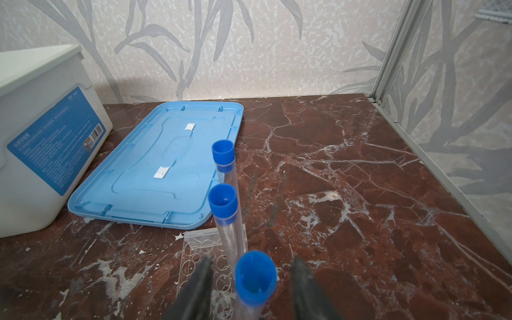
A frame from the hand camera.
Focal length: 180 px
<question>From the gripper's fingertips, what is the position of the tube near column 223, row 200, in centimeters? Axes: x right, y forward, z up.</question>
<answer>(-1.4, 0.6, 3.0)</answer>
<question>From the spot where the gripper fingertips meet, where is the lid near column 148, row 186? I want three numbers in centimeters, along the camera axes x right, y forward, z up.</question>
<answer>(-17.6, 22.3, 1.0)</answer>
